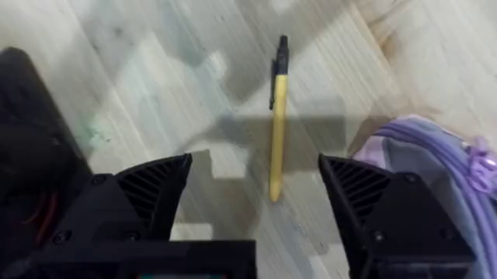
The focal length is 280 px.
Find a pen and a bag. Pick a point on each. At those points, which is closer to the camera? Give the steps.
Pen: pixel (276, 116), depth ≈ 25.2 cm
Bag: pixel (420, 162), depth ≈ 19.0 cm
Comparison: 19.0 < 25.2
Closer to the camera: bag
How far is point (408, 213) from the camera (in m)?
0.116
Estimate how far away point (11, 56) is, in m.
0.265
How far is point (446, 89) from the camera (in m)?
0.249
